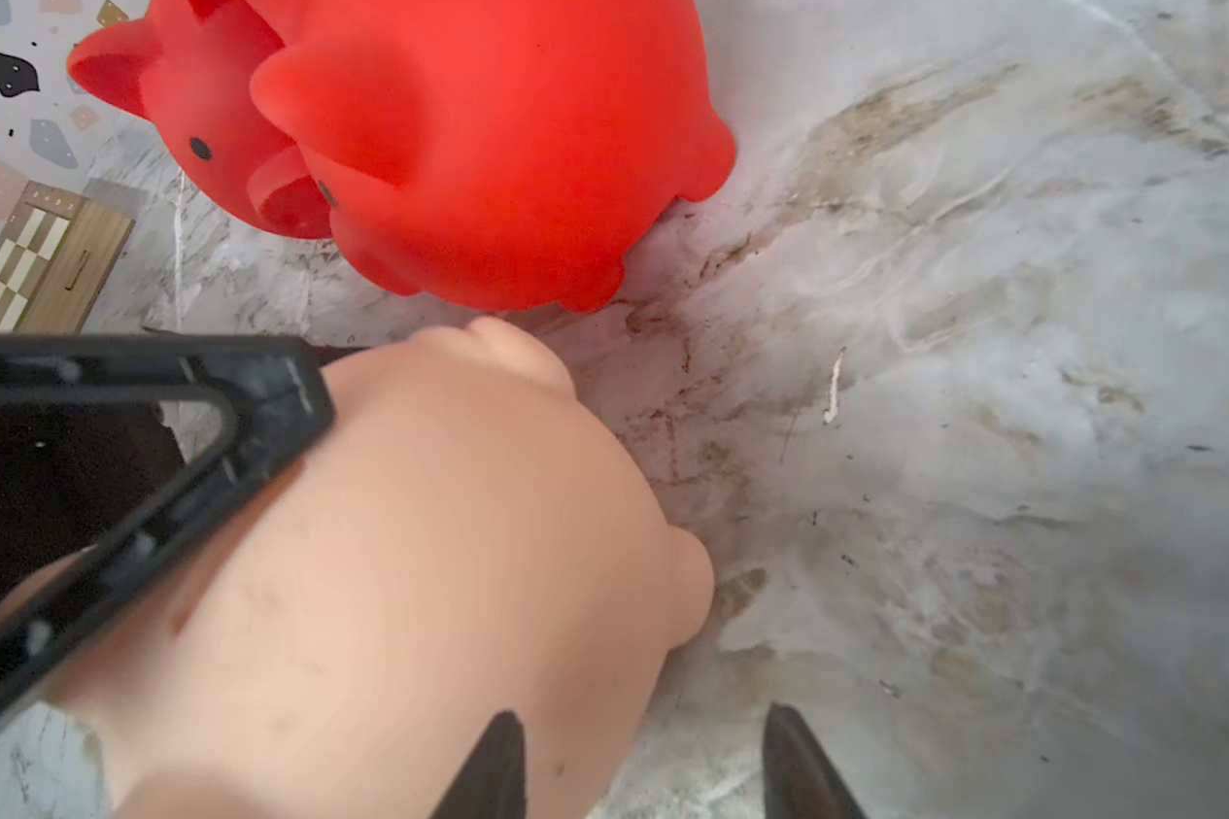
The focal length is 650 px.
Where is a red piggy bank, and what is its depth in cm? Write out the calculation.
Location: (486, 86)
Edges: (300, 148), (698, 22)
Apparent size = √((698 - 300)² + (148 - 22)²) = 417 px
Actual size ≈ 9.9 cm
Distance from the camera = focal length × actual size / apparent size = 650 × 9.9 / 417 = 15.4 cm
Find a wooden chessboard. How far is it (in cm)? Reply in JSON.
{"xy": [51, 256], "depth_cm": 40.3}
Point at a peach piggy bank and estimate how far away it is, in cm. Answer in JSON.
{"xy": [460, 572], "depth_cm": 11.3}
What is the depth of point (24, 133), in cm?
54.7
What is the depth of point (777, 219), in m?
0.20
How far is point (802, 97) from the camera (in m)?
0.20
